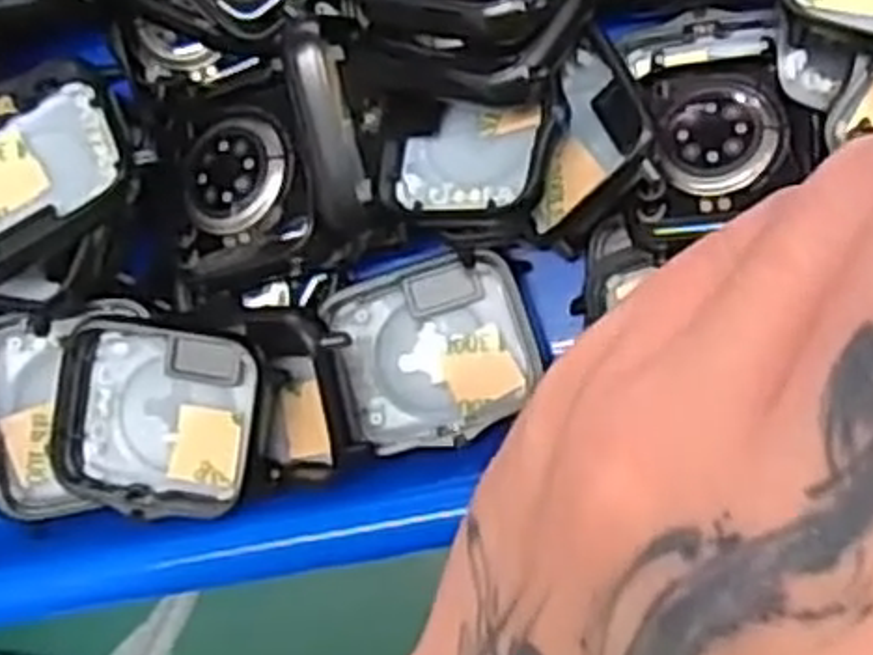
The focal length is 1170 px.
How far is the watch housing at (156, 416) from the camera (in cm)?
24.1
